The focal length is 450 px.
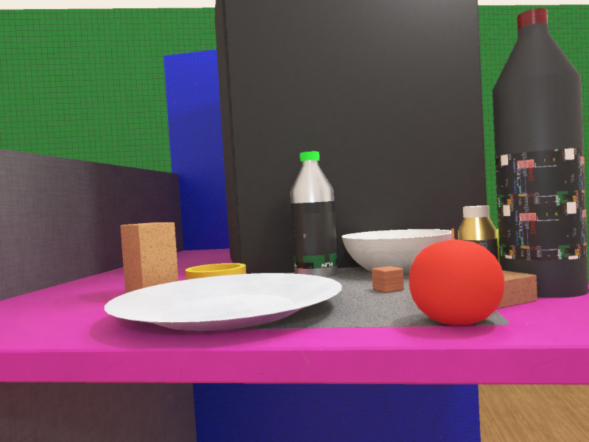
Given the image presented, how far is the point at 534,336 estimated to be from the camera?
35.6 centimetres

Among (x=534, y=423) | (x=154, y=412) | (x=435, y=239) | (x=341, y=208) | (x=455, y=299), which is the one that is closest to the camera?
(x=455, y=299)

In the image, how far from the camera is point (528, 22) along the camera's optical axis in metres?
0.497

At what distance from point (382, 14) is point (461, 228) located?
0.432 m

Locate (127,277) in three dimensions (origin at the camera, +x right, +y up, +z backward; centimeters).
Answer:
(-23.4, -7.9, -63.7)

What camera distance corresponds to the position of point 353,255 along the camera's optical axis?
0.688 m

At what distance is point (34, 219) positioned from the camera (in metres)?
0.736

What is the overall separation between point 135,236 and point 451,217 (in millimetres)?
539

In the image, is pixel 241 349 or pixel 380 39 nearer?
pixel 241 349

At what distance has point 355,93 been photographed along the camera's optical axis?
77.7cm

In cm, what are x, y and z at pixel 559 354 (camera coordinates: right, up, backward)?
(19.4, -9.7, -33.1)

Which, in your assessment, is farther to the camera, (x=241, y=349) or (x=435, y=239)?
(x=435, y=239)

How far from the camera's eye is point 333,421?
127.1 cm

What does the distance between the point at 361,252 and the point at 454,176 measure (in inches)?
10.84

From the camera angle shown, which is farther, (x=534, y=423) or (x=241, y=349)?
(x=534, y=423)

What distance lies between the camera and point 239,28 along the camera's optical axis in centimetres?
73.8

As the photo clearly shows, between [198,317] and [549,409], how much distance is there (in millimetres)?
2295

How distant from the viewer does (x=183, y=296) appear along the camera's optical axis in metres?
0.561

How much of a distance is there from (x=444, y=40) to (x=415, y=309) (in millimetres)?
552

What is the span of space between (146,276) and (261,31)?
435 millimetres

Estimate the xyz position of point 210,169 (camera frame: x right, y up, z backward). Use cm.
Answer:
(-23.8, 14.6, -129.4)

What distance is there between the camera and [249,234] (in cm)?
74.9

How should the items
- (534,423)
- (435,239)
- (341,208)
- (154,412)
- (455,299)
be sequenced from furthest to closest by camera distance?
(534,423), (154,412), (341,208), (435,239), (455,299)
